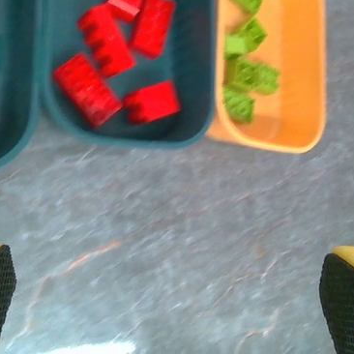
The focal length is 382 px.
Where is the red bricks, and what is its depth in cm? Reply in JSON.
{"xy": [104, 39], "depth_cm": 35.1}
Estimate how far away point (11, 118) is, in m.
0.309
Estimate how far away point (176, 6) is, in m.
0.422
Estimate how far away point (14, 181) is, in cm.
32.5
